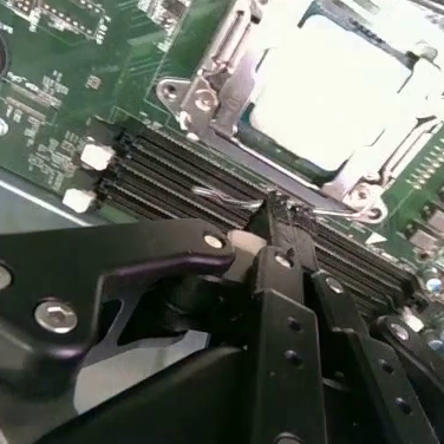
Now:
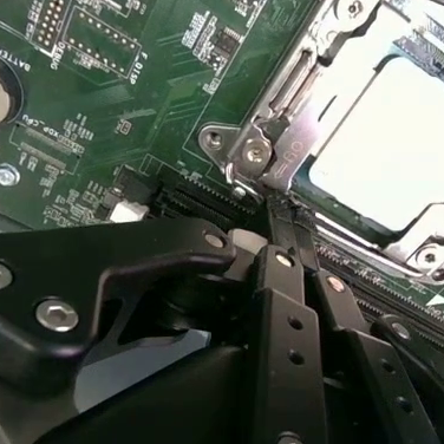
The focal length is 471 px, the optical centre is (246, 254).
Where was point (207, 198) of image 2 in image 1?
[164, 143]
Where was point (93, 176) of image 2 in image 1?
[70, 126]
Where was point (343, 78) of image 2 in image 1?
[273, 34]
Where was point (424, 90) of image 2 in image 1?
[341, 43]
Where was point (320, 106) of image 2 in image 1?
[256, 59]
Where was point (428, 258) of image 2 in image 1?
[360, 196]
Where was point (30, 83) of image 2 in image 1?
[13, 44]
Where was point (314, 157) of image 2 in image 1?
[254, 104]
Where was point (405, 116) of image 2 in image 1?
[327, 67]
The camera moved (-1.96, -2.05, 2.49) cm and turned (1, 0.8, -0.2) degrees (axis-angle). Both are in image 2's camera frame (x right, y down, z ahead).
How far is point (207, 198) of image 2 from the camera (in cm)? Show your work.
Same point in image 1: (164, 143)
Lens distortion: small
Corrected for the turn = (164, 143) rotated by (-1, -0.8, 0.2) degrees = (158, 151)
Parallax in x = 158 − 207 = -49 px
Pixels from centre = 158 − 246 = -88 px
Depth = (focal length × move right − pixels from centre × move ahead) ÷ parallax = (471 × (-1.96) − (-88) × 2.49) ÷ (-49) = (-923.16 − (-219.12)) ÷ (-49) = -704.04 ÷ (-49) = 14.4 cm
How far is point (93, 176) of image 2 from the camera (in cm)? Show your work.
Same point in image 1: (70, 126)
Lens distortion: small
Corrected for the turn = (70, 126) rotated by (-1, -0.8, 0.2) degrees = (64, 134)
Parallax in y = 134 − 176 = -42 px
Pixels from centre = 134 − 254 = -120 px
Depth = (focal length × move down − pixels from centre × move ahead) ÷ parallax = (471 × (-2.05) − (-120) × 2.49) ÷ (-42) = (-965.55 − (-298.8)) ÷ (-42) = -666.75 ÷ (-42) = 15.9 cm
